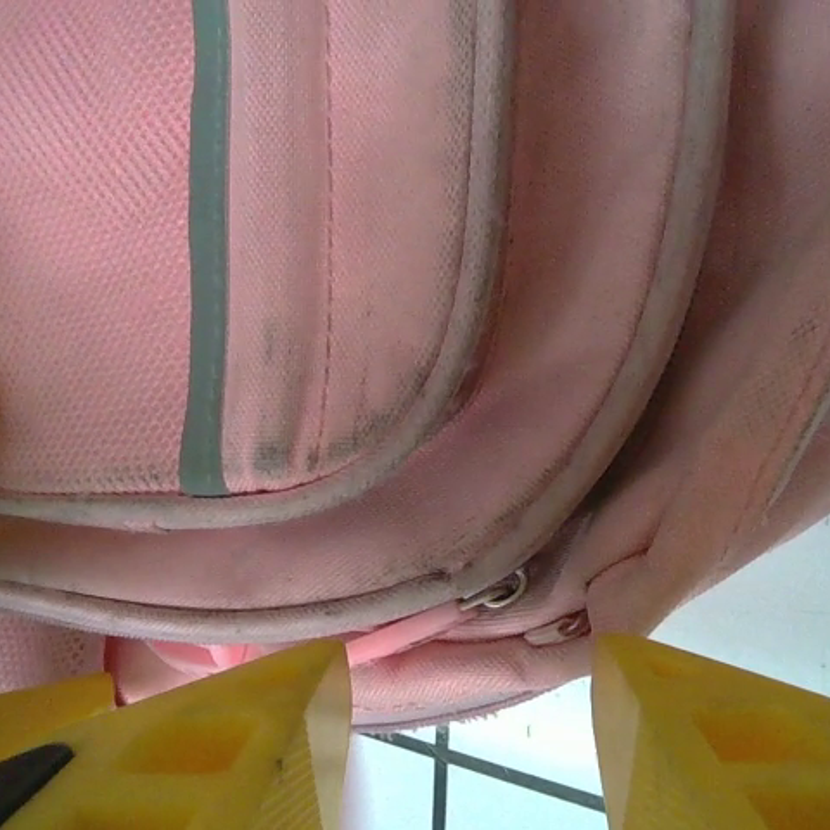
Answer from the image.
Q1. From the camera's view, to reach the small metal zipper sliders at pixel <497, 593>, which way must the grey-green trim strip at pixel <208, 242> travel horizontally?
A1. Right.

Q2. To get the grey-green trim strip at pixel <208, 242> onto the small metal zipper sliders at pixel <497, 593>, is the required image direction down or up?
A2. Down.

